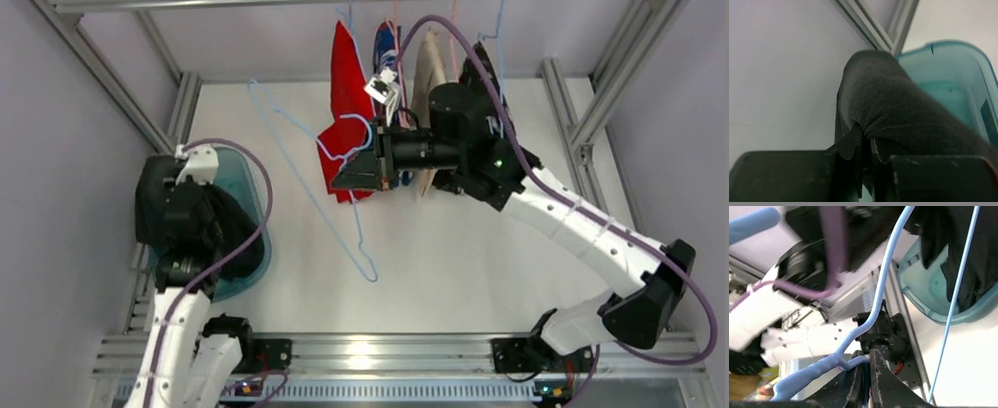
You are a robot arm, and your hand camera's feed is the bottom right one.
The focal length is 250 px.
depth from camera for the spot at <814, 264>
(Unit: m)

0.32 meters.

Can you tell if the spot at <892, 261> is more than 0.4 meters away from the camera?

Yes

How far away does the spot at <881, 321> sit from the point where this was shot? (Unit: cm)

About 51 centimeters.

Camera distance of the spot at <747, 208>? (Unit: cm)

Depth: 60 centimeters.

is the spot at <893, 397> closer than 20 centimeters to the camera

Yes

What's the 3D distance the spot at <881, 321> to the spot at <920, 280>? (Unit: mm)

Around 199 millimeters.

